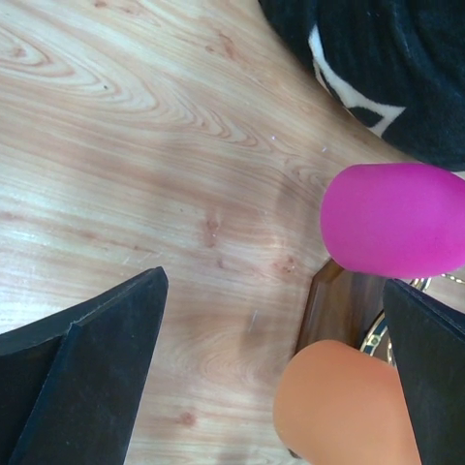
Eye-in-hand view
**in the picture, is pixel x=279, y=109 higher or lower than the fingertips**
Higher

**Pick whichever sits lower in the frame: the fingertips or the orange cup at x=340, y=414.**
The orange cup at x=340, y=414

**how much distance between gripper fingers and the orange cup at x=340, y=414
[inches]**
Approximately 4.6 inches

